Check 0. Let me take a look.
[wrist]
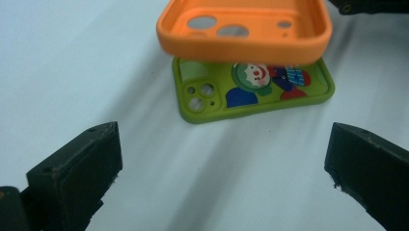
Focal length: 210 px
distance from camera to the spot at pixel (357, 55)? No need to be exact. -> 23 centimeters.
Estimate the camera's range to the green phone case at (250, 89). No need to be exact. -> 20 centimeters.
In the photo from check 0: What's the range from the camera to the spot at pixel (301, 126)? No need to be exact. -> 20 centimeters.
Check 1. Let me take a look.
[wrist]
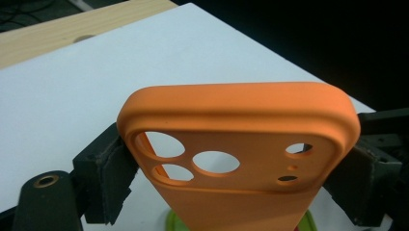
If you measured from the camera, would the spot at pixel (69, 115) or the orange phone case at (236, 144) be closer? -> The orange phone case at (236, 144).
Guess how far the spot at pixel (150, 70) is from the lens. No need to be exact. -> 30 centimeters.
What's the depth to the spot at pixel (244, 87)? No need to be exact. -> 6 centimeters.
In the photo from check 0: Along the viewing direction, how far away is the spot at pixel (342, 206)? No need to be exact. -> 17 centimeters.
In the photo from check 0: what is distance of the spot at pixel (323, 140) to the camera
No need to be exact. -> 19 centimeters.
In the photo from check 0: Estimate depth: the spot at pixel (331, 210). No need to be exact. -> 17 centimeters.
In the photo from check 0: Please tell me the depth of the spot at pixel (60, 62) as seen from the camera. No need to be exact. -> 21 centimeters.
